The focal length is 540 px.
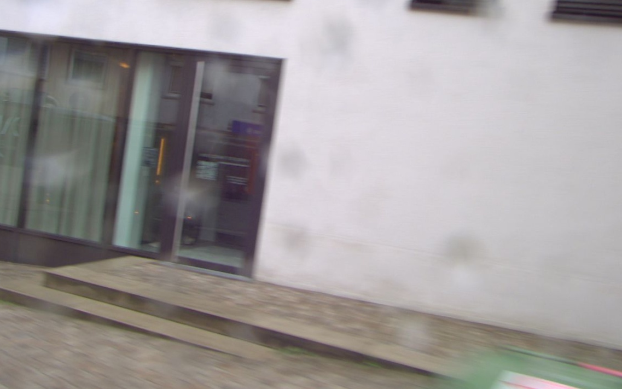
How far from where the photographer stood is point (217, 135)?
1077 cm

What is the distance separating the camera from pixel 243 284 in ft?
21.3

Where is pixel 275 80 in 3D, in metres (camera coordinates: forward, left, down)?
(6.91, 0.45, -1.39)

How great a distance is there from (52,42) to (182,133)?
2539 millimetres

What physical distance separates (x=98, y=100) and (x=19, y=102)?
131 centimetres

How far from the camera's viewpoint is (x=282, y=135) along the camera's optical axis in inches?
270

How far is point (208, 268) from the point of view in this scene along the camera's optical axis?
7050 mm

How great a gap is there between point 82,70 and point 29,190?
184 cm

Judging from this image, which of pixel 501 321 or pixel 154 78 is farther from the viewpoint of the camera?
pixel 154 78

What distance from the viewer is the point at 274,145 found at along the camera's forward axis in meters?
6.83

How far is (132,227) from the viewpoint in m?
7.66

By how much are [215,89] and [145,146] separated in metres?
3.27

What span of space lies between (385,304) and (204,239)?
17.3 ft

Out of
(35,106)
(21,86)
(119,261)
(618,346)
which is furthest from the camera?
(21,86)

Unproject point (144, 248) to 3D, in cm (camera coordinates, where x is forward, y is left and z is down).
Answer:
(832, 257, 81)

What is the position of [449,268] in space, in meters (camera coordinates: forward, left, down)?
(6.35, -1.63, 0.84)

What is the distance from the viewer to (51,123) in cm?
815

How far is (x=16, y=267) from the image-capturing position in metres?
7.33

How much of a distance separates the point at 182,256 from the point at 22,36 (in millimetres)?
3757

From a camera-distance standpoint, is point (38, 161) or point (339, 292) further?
point (38, 161)

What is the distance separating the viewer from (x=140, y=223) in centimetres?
784

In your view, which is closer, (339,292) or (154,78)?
(339,292)

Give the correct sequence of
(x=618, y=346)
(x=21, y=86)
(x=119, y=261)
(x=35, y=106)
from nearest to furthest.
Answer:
(x=618, y=346)
(x=119, y=261)
(x=35, y=106)
(x=21, y=86)
